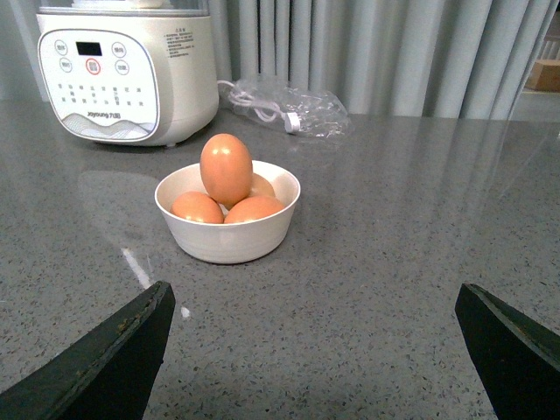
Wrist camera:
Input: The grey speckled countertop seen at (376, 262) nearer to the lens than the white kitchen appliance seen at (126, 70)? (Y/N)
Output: Y
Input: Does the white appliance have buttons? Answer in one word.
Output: Yes
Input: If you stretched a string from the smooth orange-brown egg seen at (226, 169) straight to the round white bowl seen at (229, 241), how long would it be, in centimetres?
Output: around 5.6 cm
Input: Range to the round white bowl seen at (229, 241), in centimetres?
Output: around 25.3 cm
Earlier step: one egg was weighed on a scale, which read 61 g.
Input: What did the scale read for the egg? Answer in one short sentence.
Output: The scale read 61 g.
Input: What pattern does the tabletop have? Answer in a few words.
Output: fine light and dark speckles
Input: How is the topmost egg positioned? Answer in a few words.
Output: upright on the other eggs
